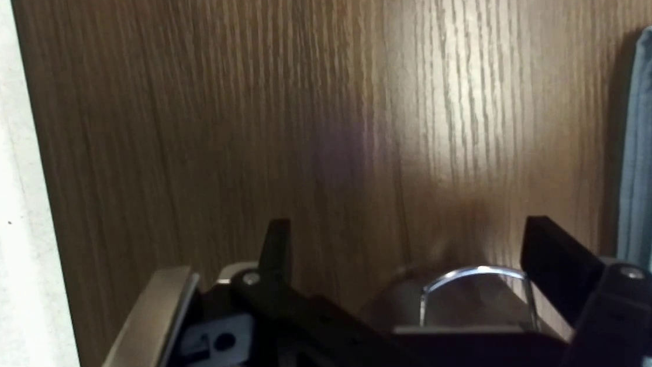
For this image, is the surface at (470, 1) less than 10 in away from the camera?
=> Yes
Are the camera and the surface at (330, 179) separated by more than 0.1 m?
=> Yes
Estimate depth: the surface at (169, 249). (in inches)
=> Roughly 7.1 in.
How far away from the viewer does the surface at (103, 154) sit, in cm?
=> The depth is 17.6 cm.
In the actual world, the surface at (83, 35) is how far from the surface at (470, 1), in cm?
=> Straight line: 15.2 cm.
